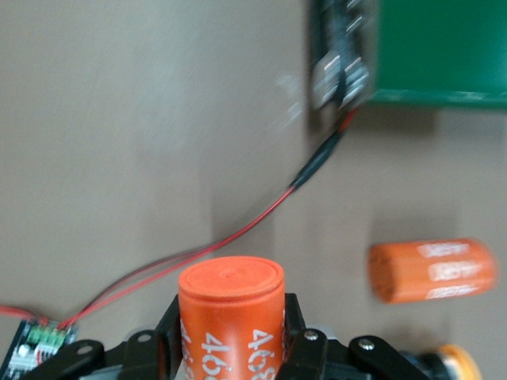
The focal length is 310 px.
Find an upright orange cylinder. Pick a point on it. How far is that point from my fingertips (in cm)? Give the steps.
Where the fingertips would meet: at (236, 309), depth ≈ 16.4 cm
Upright orange cylinder: at (230, 319), depth ≈ 11.2 cm
Ahead = object depth - fingertip depth = 11.2 - 16.4 = -5.2 cm
Right of the fingertips ≈ 0.1 cm
Down from the fingertips ≈ -1.6 cm
Total distance = sqrt(ahead^2 + right^2 + down^2) = sqrt((-5.2)^2 + 0.1^2 + (-1.6)^2) = 5.4 cm
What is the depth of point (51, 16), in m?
0.206
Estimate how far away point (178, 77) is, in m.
0.222
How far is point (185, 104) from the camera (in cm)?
22.4
